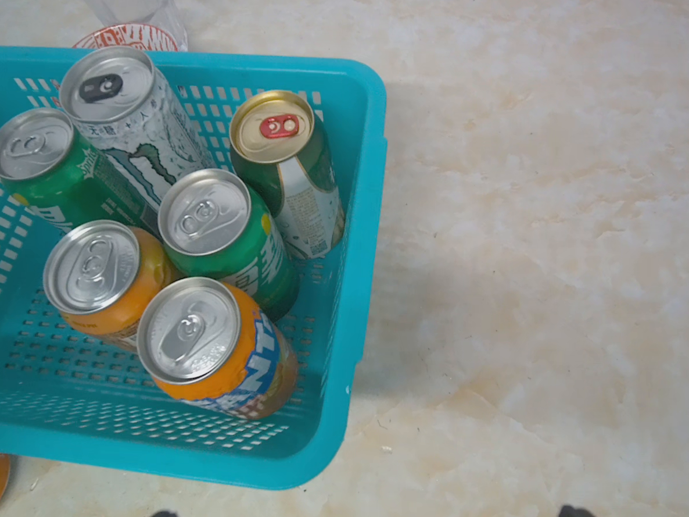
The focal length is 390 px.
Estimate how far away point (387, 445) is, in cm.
28.3
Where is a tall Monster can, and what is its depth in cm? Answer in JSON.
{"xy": [121, 106], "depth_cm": 21.1}
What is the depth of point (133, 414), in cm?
25.6
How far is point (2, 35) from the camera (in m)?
0.465
